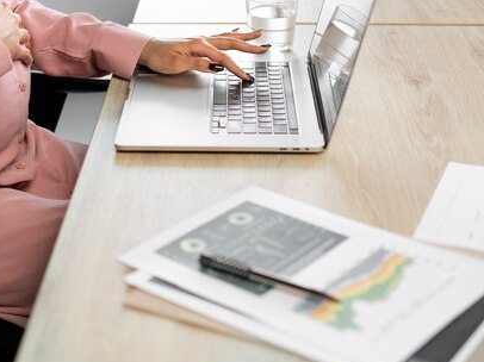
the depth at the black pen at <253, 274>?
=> approx. 147.4 centimetres
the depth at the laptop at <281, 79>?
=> approx. 193.8 centimetres
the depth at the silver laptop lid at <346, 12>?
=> approx. 185.6 centimetres
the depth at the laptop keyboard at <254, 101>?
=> approx. 186.2 centimetres
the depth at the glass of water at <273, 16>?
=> approx. 207.6 centimetres
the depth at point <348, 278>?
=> approx. 147.2 centimetres
